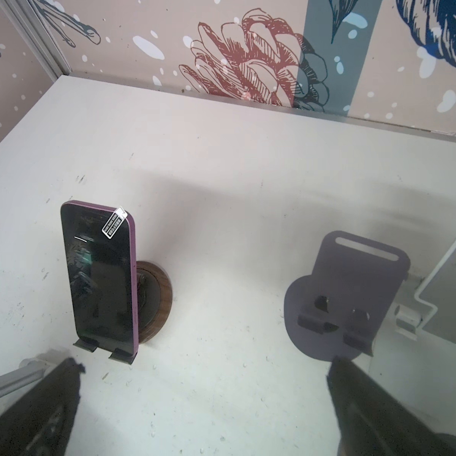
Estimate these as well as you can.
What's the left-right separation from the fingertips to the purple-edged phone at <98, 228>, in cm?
left: 9.4
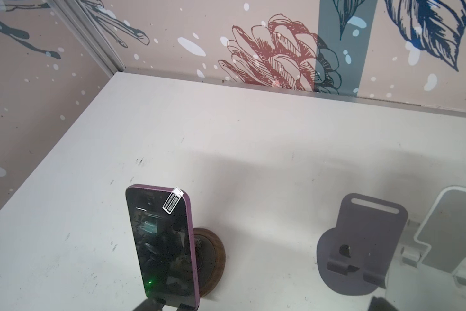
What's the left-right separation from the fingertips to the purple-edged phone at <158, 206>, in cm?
left: 11.0
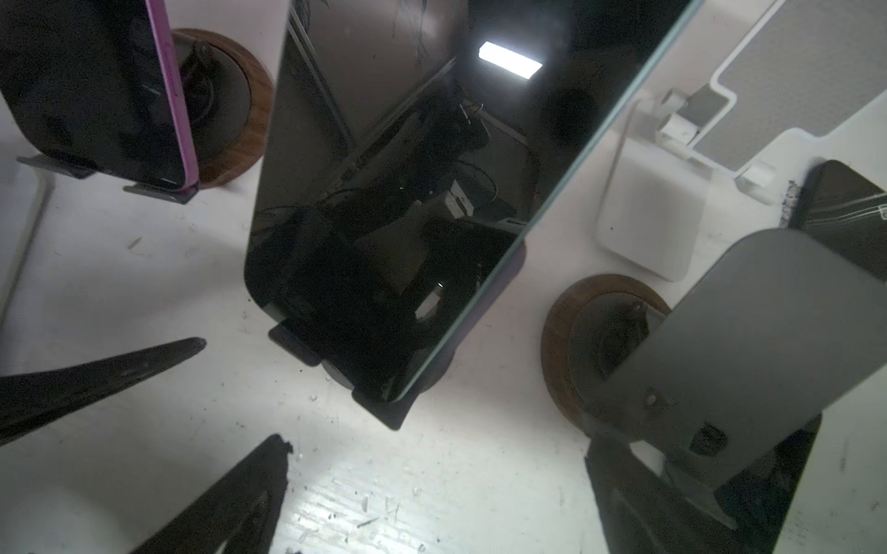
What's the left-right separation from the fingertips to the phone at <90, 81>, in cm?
left: 14.0
